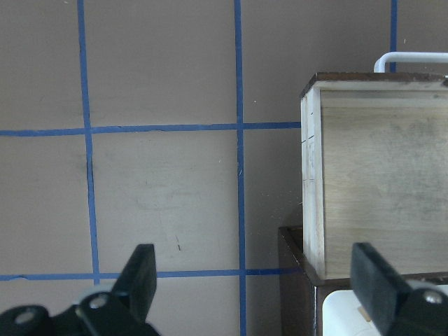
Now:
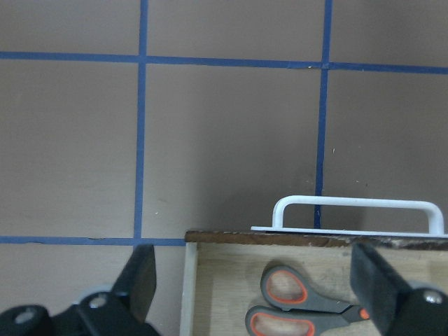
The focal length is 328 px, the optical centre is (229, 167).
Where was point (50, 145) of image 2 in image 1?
[163, 48]
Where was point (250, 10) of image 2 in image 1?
out of view
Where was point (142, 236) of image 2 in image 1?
[244, 121]
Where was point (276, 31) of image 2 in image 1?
out of view
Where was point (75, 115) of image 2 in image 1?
[183, 20]
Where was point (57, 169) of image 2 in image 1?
[171, 68]
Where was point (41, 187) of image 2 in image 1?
[158, 84]
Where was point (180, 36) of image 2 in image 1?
out of view
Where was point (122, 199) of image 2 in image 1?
[225, 91]
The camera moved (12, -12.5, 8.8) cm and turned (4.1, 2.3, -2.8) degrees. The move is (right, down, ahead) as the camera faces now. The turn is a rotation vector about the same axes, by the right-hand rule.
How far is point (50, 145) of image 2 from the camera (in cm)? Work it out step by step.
Match in image 1: (163, 48)
Lens distortion: small
Without the rotation = (163, 48) rotated by (-4.1, -2.3, 2.8) degrees = (156, 70)
Disparity in x = 156 − 50 = 106 px
Pixels from centre = 156 − 229 = -73 px
Depth = (focal length × move right − pixels from centre × move ahead) ÷ disparity = (328 × 12 − (-73) × 8.8) ÷ 106 = (3936 − (-642.4)) ÷ 106 = 4578.4 ÷ 106 = 43.2 cm
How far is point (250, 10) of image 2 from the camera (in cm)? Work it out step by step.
Match in image 1: out of view, so can't triangulate
Depth ≈ 43.3 cm
